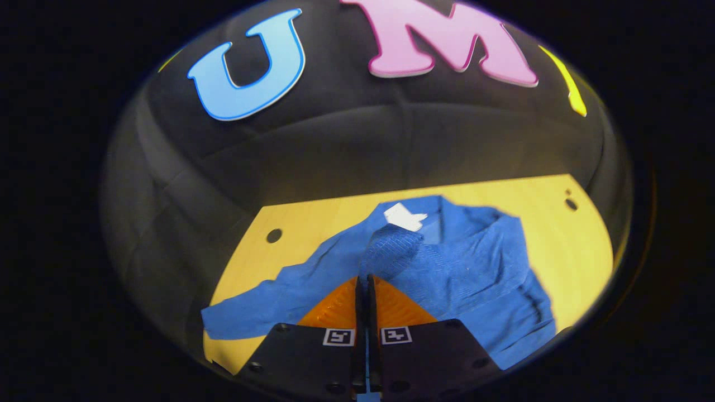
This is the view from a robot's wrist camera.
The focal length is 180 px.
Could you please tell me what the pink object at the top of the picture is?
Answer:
A large letter M
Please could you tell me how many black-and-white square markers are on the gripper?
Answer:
There are two square markers on the gripper.
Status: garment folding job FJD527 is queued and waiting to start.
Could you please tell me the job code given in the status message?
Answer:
FJD527
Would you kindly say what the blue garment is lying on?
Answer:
The blue garment is lying on a yellow wooden tabletop.
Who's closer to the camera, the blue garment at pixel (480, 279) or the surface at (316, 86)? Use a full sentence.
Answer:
Checking the blue garment at pixel (480, 279) against the surface at (316, 86), the one with less depth is the blue garment at pixel (480, 279).
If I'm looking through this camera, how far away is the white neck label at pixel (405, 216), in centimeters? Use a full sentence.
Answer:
The white neck label at pixel (405, 216) is at a depth of 39.7 cm.
